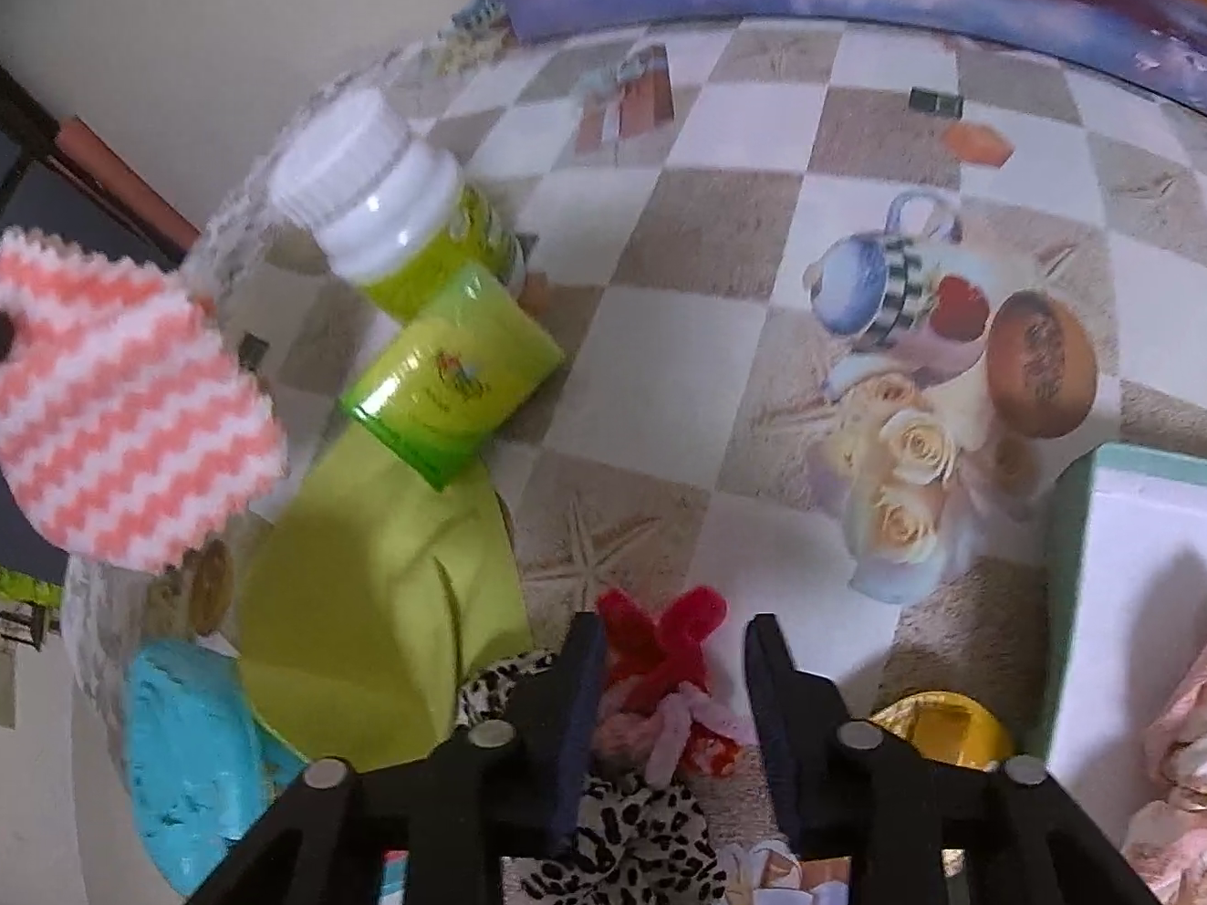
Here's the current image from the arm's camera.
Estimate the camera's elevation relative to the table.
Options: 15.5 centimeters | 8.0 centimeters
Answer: 15.5 centimeters
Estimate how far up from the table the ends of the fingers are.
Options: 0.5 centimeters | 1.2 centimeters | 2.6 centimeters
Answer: 2.6 centimeters
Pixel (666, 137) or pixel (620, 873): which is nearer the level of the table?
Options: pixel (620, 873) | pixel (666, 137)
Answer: pixel (666, 137)
